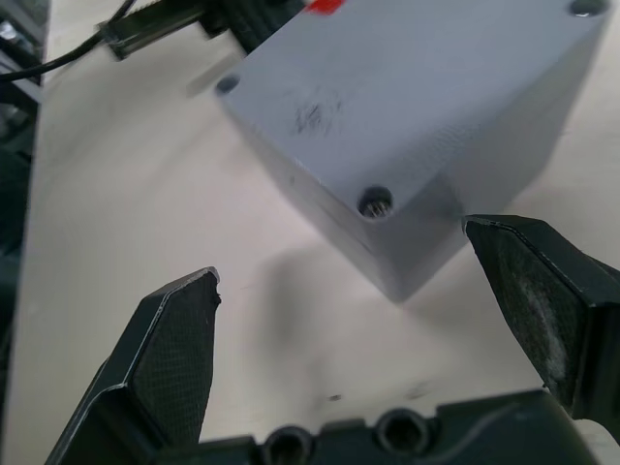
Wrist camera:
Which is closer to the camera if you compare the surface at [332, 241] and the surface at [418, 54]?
surface at [418, 54]
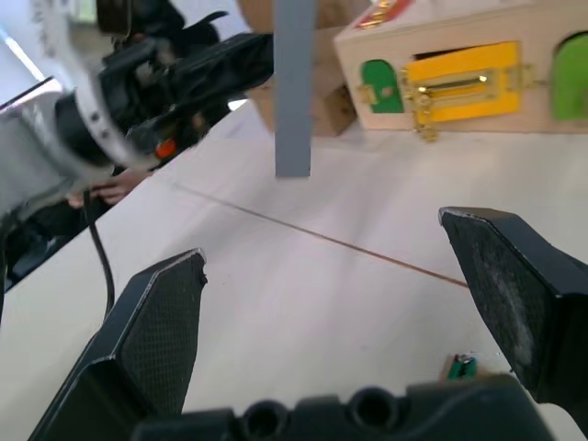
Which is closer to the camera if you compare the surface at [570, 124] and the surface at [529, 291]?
surface at [529, 291]
